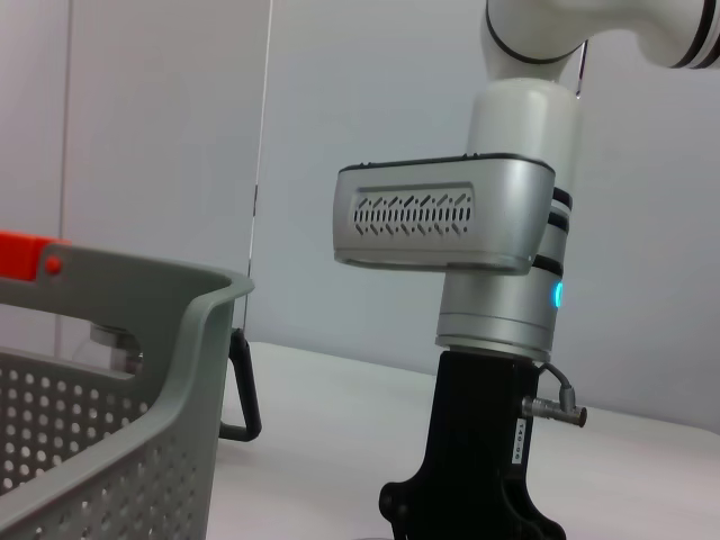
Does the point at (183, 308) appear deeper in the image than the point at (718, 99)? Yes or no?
no
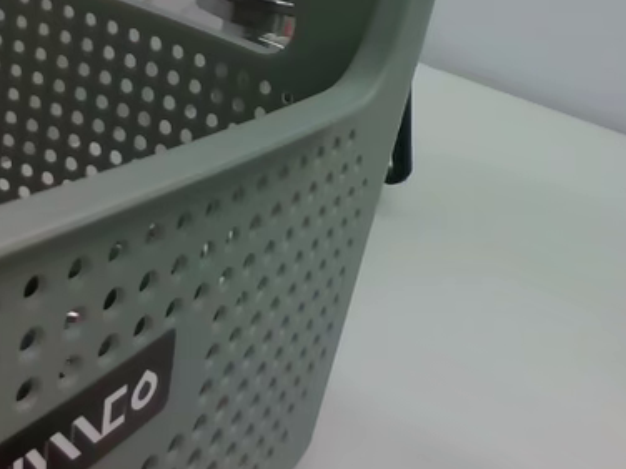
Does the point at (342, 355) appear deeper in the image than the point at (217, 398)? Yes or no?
yes
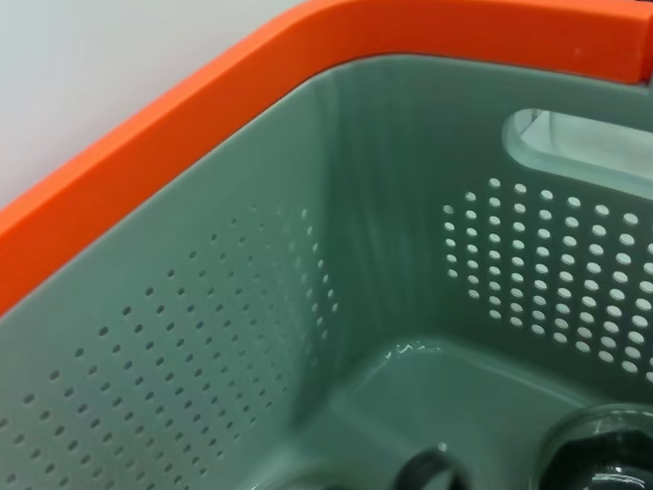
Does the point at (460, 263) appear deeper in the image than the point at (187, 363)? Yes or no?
yes
